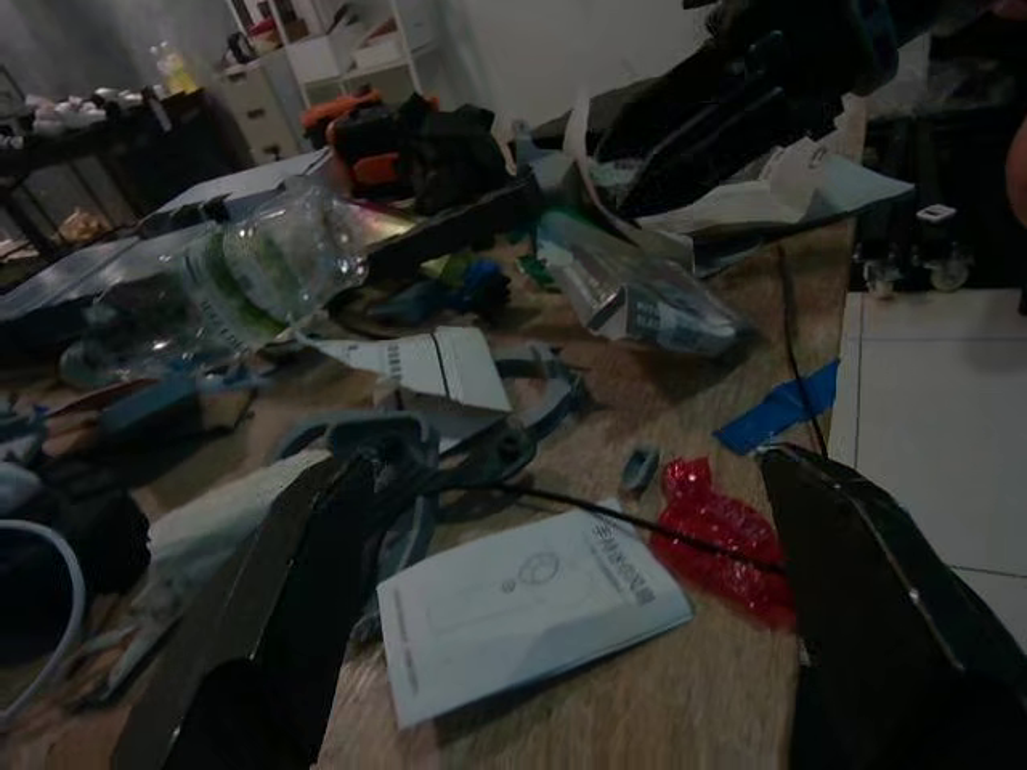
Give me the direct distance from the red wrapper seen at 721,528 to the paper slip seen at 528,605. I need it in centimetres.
6.6
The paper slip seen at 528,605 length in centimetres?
8.8
